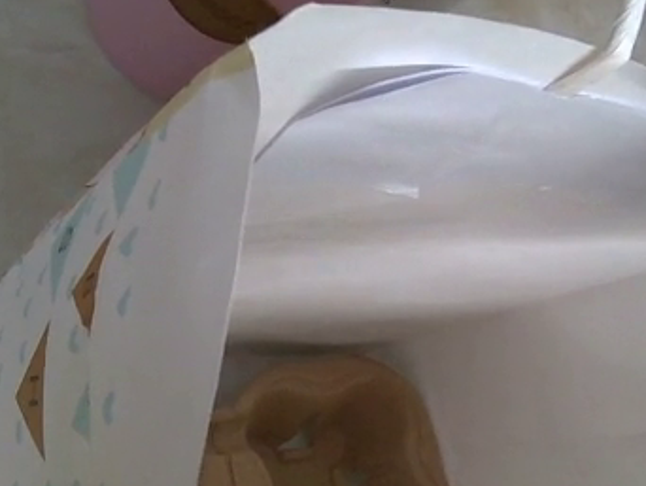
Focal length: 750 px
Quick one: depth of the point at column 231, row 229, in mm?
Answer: 89 mm
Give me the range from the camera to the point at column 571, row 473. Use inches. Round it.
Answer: 11 in
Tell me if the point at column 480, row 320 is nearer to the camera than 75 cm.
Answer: Yes
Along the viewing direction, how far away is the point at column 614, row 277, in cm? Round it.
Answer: 26 cm
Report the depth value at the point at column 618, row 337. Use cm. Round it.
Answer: 27 cm
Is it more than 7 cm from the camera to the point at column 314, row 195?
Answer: Yes
